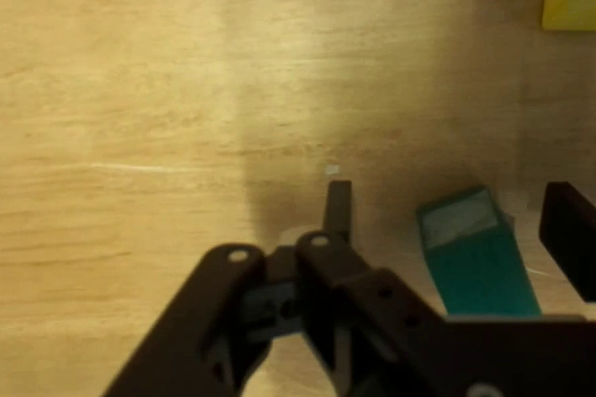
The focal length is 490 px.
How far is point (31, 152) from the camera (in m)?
0.177
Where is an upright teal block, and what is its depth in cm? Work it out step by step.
Position in the image: (482, 265)
Edge pixels: (431, 277), (518, 247)
Size in the image = √((518 - 431)² + (277 - 247)²) = 92 px
Actual size ≈ 2.7 cm
Distance = focal length × actual size / size in the image = 490 × 2.7 / 92 = 14.4 cm
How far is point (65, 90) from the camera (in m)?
0.169
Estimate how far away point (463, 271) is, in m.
0.145
